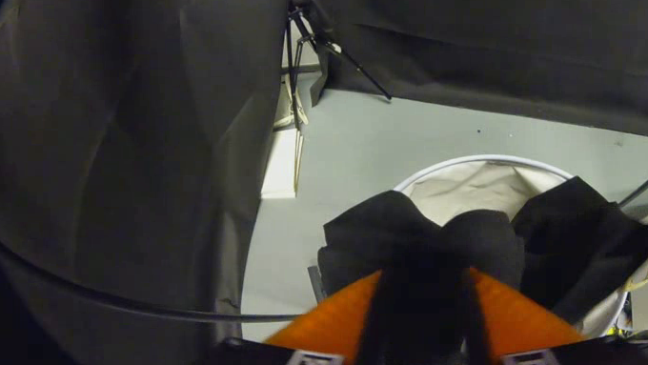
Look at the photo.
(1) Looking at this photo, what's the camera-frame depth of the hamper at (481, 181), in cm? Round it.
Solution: 41 cm
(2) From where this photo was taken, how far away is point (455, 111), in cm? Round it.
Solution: 93 cm
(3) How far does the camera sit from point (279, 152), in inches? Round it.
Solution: 39 in
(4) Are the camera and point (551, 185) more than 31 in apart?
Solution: no
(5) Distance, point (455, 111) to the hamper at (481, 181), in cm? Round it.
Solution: 62 cm
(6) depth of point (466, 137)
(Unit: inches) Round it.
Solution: 35 in
